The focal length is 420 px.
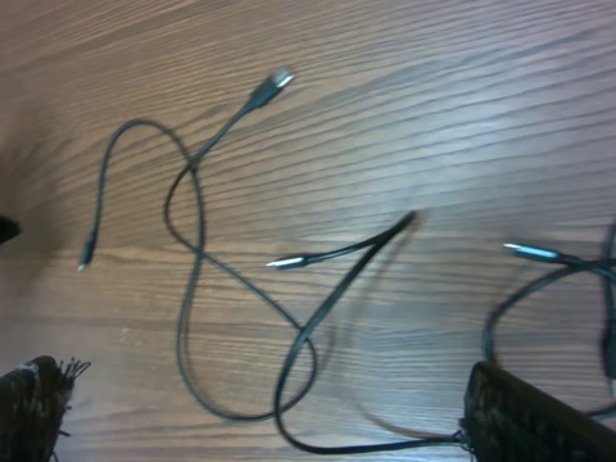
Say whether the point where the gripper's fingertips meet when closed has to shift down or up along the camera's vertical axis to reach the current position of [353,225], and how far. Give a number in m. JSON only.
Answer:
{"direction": "up", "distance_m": 0.039}

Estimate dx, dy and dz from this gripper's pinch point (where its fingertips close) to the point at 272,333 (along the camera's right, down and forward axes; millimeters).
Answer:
(-22, 53, 261)

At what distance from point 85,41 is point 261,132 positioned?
22.3cm

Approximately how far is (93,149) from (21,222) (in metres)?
0.138

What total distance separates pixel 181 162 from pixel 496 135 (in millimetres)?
256

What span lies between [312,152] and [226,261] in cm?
12.1

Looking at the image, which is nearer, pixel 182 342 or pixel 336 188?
pixel 336 188

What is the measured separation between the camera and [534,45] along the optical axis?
0.281m

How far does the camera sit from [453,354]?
31.1cm

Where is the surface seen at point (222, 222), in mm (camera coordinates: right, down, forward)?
(-76, -7, 364)

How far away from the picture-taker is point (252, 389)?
366 millimetres

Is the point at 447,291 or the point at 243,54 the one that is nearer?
the point at 447,291

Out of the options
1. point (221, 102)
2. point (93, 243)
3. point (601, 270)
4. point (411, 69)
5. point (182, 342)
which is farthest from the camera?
point (93, 243)

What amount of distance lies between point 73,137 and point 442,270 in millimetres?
378

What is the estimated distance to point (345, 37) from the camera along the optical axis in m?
0.319

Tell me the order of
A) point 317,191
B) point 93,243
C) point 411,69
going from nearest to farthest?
point 411,69 → point 317,191 → point 93,243

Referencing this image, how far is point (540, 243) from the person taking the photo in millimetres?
288

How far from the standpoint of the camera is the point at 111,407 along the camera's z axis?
423 millimetres

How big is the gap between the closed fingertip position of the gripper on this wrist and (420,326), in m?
0.243

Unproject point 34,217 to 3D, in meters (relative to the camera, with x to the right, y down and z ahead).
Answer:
(-0.308, -0.015, 0.440)

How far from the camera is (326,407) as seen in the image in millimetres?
345

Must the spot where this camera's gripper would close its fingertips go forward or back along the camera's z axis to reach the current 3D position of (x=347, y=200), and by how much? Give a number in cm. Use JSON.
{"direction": "forward", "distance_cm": 23.3}

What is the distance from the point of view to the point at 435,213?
1.009 ft

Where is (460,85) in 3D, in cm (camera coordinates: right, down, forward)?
(10.4, -10.1, 29.6)

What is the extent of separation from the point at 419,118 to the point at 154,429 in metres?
0.378

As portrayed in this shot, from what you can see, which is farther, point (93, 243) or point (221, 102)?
point (93, 243)

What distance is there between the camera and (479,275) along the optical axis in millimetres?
301
